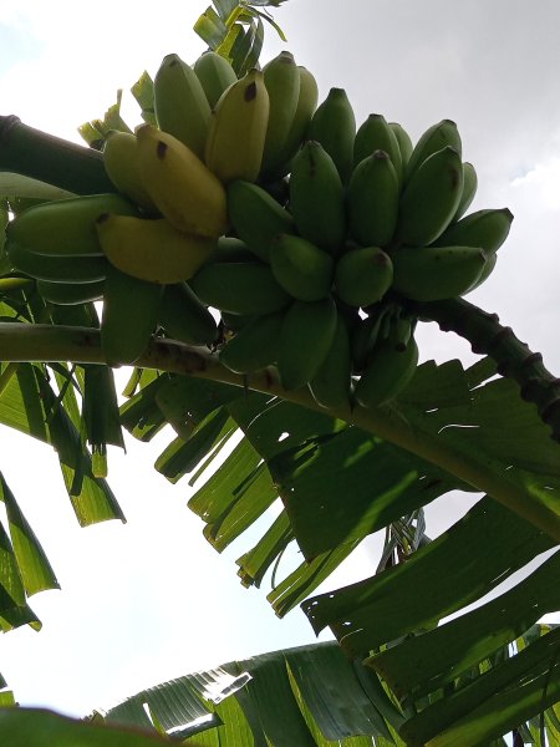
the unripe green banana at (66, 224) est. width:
50 millimeters
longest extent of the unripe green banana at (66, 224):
111 millimeters
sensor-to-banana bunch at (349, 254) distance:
1056 millimeters
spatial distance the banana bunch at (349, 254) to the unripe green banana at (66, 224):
247 millimeters
